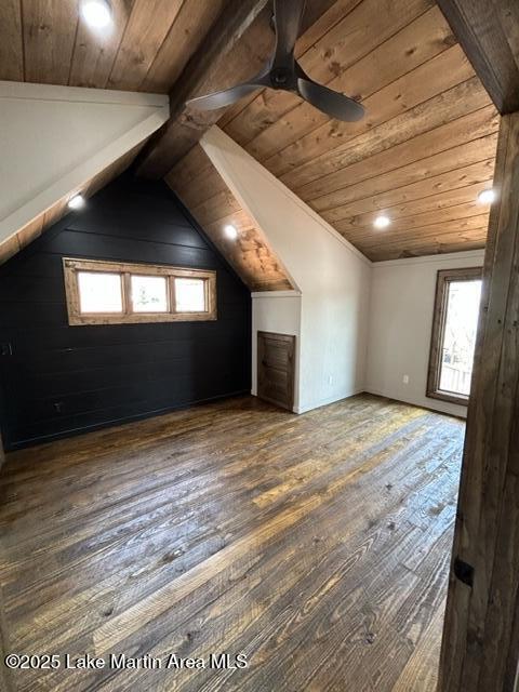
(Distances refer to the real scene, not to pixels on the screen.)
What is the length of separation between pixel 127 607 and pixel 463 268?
175 inches

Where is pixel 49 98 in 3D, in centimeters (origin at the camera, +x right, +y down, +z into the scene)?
(-121, -142, 168)

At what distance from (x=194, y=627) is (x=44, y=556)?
1026 millimetres

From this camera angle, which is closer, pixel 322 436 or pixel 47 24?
pixel 47 24

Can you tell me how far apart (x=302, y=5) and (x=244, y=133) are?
1.64m

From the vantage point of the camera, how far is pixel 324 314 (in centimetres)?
399

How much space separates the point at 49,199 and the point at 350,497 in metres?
2.85

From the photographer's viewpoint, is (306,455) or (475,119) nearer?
(475,119)

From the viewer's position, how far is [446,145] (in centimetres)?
220

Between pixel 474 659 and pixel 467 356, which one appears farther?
pixel 467 356

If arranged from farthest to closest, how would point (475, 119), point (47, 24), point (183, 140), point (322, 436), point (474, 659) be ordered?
point (322, 436)
point (183, 140)
point (475, 119)
point (47, 24)
point (474, 659)

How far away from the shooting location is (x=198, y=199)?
339 centimetres

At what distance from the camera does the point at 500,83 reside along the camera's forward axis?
2.17ft

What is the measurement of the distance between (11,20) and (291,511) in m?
3.02

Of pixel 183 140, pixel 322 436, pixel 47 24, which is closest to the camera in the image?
pixel 47 24

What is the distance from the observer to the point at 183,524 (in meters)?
1.96

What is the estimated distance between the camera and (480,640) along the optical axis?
0.77 metres

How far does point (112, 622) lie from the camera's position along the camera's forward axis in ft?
4.49

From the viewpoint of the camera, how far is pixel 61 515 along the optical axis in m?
2.04

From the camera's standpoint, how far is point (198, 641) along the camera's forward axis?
4.26 ft

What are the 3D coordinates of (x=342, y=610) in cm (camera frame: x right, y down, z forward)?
(40, 129, 143)

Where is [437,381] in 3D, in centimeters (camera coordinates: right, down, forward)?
(243, 48, 400)

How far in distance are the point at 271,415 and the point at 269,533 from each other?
1961 millimetres
